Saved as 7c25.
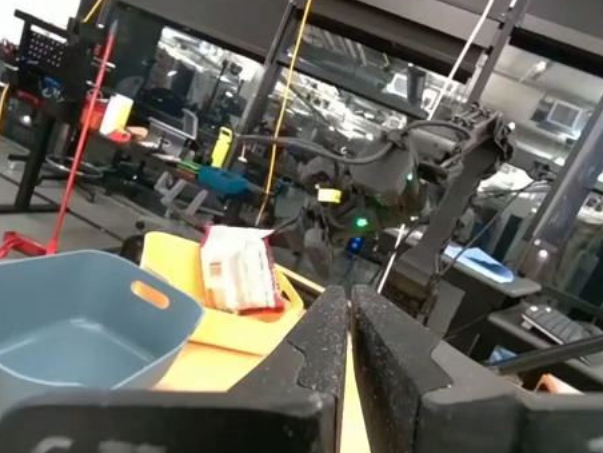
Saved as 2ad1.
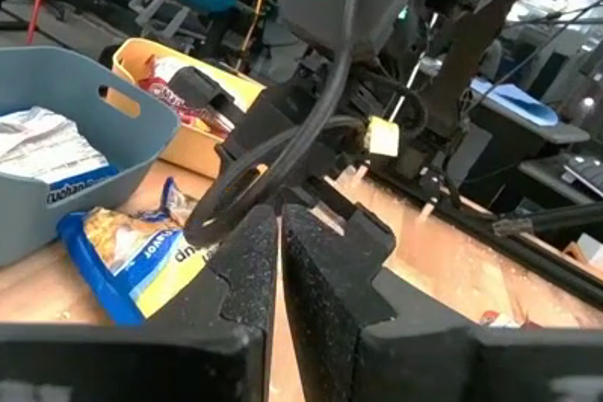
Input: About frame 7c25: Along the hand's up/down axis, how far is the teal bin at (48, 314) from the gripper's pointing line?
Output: Down 170 mm
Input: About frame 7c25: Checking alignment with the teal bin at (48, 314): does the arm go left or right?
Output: Left
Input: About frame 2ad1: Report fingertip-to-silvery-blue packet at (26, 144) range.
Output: 299 mm
